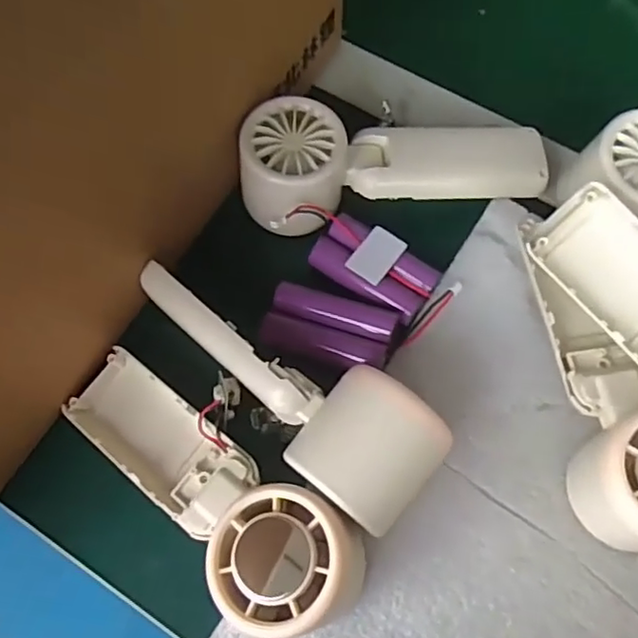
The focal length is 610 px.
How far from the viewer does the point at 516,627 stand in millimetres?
273

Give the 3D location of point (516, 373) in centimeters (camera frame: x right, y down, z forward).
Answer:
(10.1, 2.8, 31.4)

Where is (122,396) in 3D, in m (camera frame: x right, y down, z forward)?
(-0.100, 0.039, 0.311)

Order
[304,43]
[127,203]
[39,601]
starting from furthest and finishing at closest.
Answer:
[39,601] > [304,43] > [127,203]

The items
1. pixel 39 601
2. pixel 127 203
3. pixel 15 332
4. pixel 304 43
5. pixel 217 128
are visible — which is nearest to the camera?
pixel 15 332

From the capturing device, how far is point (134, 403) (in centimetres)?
30.9

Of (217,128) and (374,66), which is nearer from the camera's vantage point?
(217,128)

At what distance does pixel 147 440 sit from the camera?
30.2 centimetres

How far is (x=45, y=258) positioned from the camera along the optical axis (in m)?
0.23

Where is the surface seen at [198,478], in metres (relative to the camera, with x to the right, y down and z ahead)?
(-0.056, 0.074, 0.283)

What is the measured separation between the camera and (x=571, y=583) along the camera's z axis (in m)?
0.28

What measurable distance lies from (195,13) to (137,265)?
0.12 metres

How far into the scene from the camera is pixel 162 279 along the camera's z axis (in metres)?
0.30

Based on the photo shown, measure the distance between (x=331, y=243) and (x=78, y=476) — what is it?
7.67 inches

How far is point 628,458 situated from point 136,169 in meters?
0.24

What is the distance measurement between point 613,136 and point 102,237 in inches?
9.89

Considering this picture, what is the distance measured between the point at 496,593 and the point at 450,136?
0.765ft

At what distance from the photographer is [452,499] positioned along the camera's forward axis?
0.29 m

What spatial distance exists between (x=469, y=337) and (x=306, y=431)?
10.6 centimetres

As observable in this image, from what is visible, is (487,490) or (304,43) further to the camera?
(304,43)

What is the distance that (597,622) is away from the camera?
27.3cm

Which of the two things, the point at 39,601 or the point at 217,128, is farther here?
the point at 39,601

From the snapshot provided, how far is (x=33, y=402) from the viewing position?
0.892 ft
